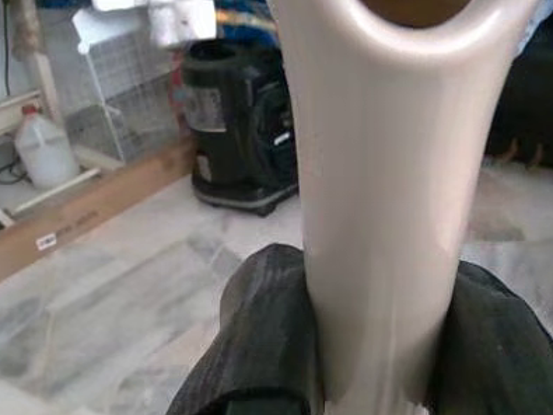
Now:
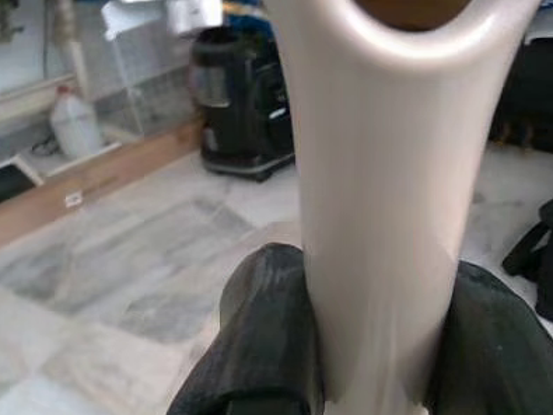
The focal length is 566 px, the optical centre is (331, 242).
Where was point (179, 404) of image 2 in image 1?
on the gripper
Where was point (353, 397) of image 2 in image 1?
on the gripper
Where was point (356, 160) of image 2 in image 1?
moved
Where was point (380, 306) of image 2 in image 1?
moved
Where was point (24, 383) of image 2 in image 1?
out of view
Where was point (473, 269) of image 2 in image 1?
on the gripper
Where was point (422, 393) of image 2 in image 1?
on the gripper
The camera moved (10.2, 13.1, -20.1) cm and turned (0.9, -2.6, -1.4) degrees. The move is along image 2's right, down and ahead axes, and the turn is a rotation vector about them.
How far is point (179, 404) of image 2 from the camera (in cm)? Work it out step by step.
Match in image 1: it moves with the camera, so can't triangulate
Depth by eye ≈ 7.0 cm
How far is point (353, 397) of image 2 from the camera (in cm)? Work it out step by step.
Match in image 1: it moves with the camera, so can't triangulate
Depth by eye ≈ 8.8 cm
